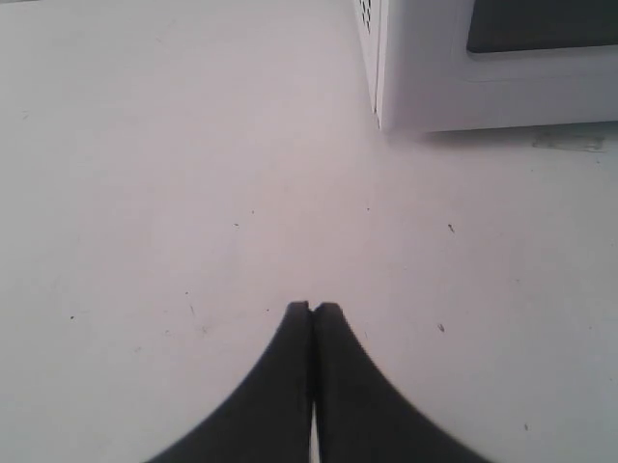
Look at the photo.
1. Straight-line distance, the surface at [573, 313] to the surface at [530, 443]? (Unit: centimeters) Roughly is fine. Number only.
8
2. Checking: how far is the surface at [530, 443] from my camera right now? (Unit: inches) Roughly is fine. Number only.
9
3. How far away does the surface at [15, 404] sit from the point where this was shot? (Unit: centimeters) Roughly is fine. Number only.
25
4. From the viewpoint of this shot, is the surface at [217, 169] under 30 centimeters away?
no
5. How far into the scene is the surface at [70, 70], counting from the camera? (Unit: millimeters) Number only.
504
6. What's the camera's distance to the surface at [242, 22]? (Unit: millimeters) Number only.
574
